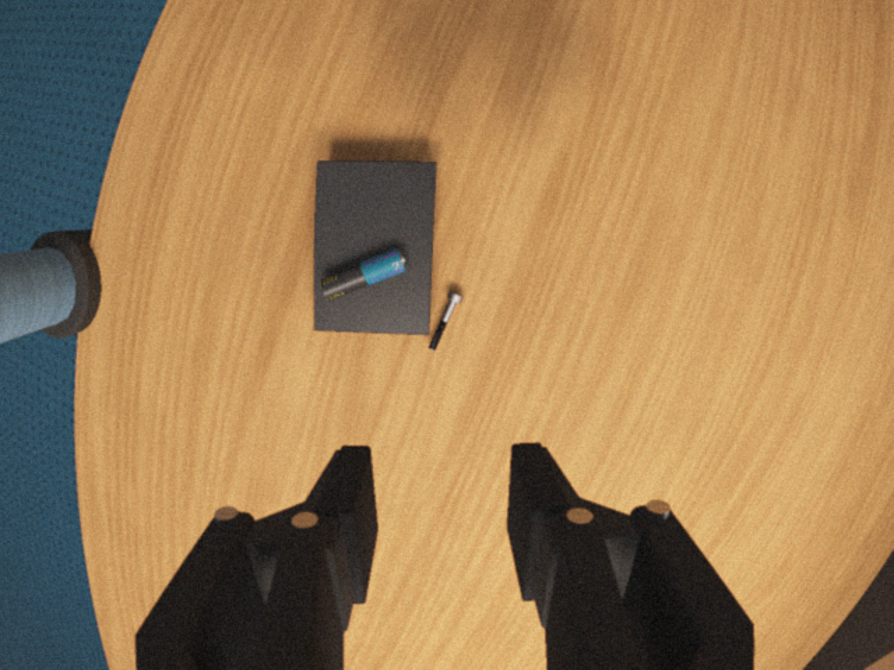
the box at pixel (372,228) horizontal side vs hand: left
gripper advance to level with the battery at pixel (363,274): 6.6in
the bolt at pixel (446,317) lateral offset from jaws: right: 0.2in
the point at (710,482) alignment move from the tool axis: right: 9.6in, down: 6.0in
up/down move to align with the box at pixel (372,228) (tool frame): up: 2.4in
